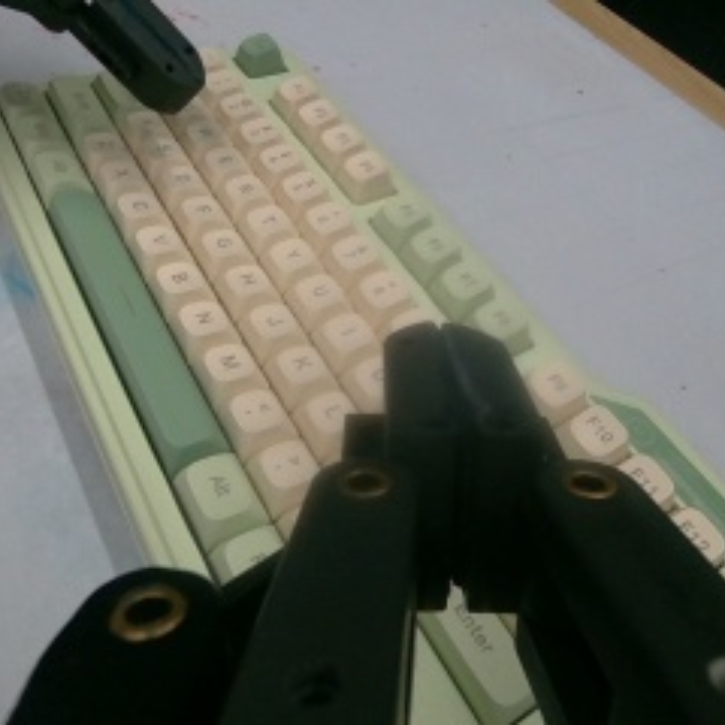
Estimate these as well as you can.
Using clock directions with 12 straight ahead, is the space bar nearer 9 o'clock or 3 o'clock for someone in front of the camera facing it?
3 o'clock
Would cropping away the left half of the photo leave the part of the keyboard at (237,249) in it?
no
